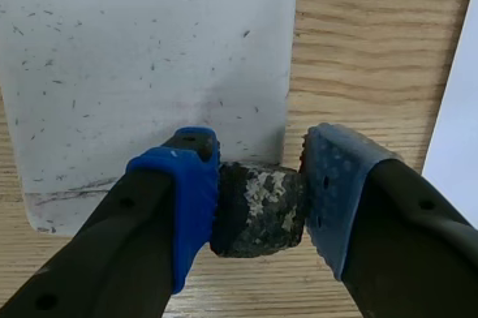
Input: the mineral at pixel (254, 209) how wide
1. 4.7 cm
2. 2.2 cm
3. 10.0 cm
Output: 2
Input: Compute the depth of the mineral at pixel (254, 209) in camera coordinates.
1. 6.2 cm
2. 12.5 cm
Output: 2
